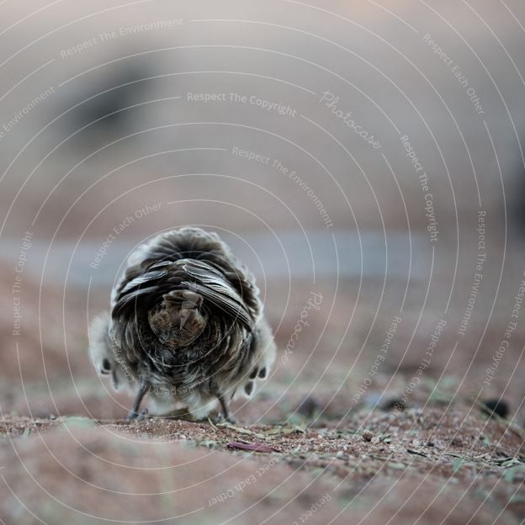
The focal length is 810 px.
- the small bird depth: 15 in
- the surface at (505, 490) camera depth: 15 in
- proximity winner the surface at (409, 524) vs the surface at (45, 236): the surface at (409, 524)
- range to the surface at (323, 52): 17 in
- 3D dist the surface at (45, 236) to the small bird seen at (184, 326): 7 in
